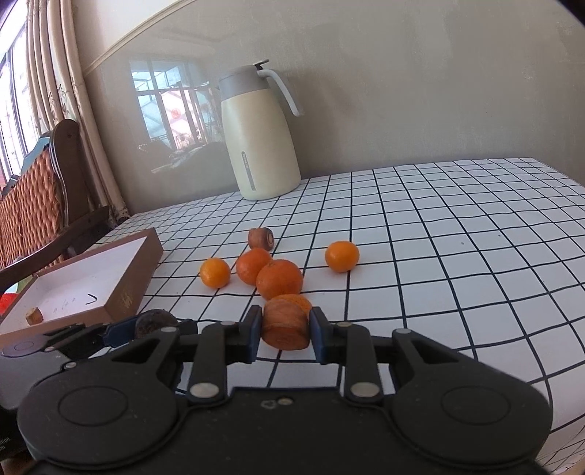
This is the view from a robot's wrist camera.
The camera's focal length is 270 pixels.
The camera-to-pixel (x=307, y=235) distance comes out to 0.354 m.
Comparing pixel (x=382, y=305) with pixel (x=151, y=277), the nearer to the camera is pixel (x=382, y=305).
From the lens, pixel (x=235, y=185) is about 0.682 m away.
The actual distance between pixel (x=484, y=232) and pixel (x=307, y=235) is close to 0.223 m.
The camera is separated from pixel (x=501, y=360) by 0.125 m.
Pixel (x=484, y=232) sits 0.252 m from the camera.
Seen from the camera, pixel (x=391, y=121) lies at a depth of 0.516 m.
